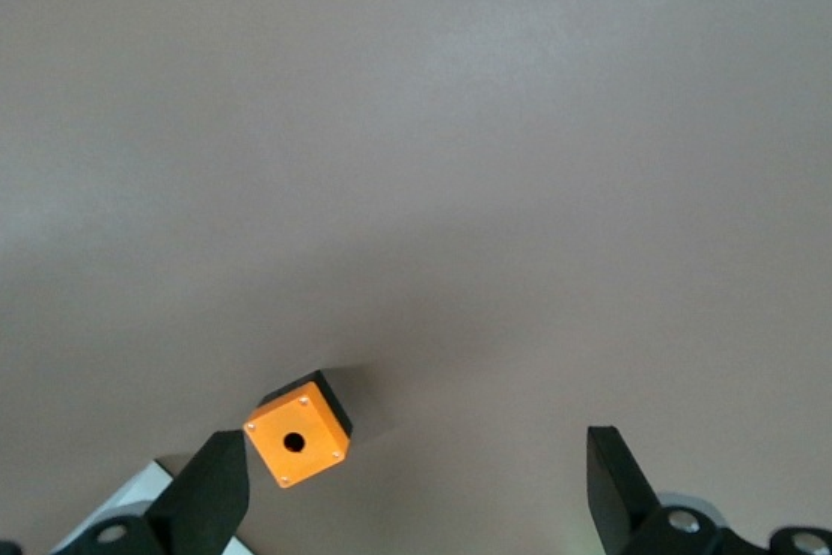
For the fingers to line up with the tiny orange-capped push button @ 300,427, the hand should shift 13.6 centimeters to the left.
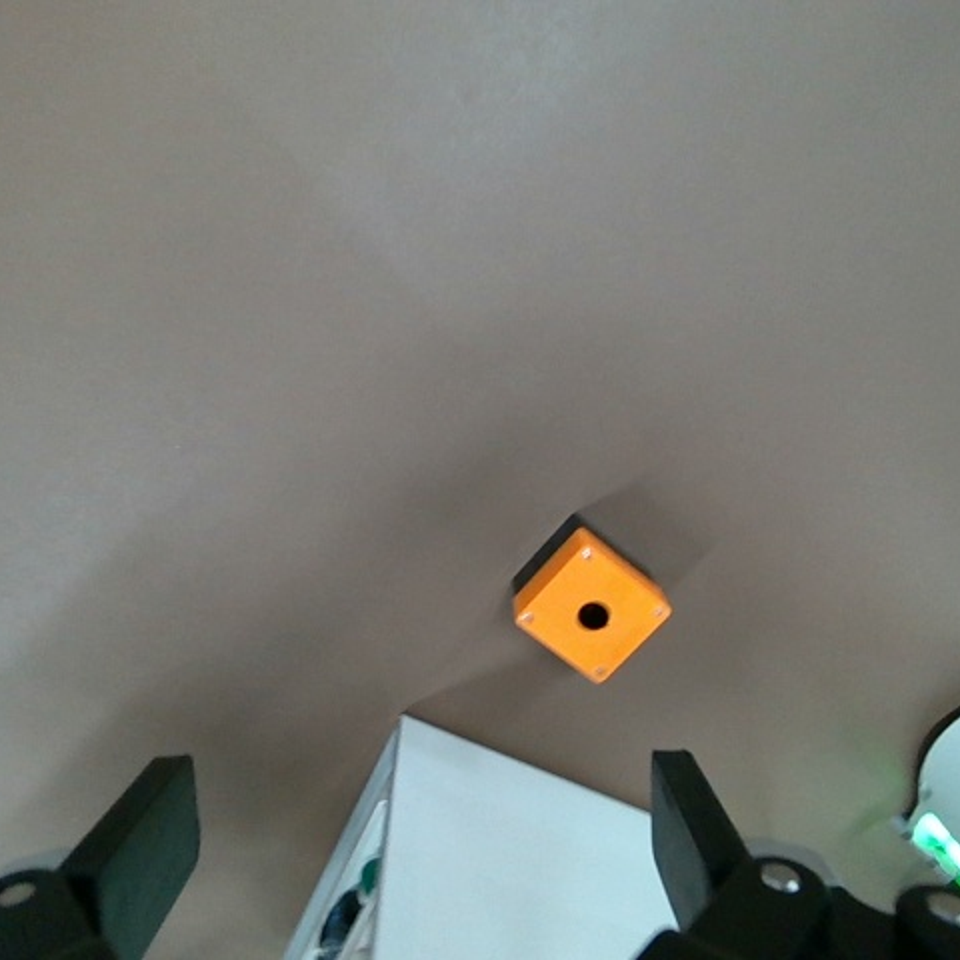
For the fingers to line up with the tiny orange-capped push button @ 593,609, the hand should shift 9.4 centimeters to the right.
